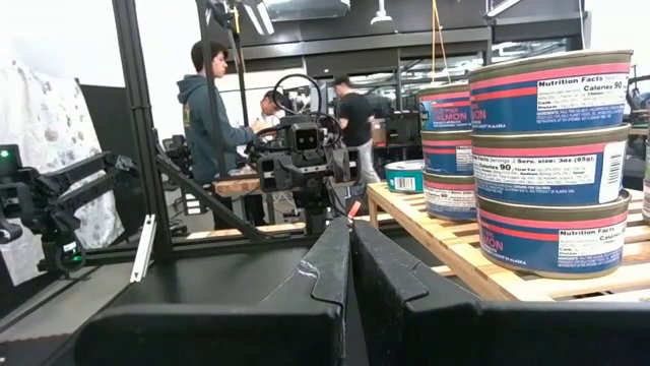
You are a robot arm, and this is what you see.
With the gripper opened to 60 mm, will the top can @ (556, 92) fit between the fingers? Write 1 for yes and 0 for no. 1
Distance between the green-labelled tin @ (402, 171) and the top can @ (556, 92) please
(Unit: millimeters) 271
Of the green-labelled tin @ (402, 171) and the blue-labelled tin @ (554, 242), which sits deeper in the scene? green-labelled tin
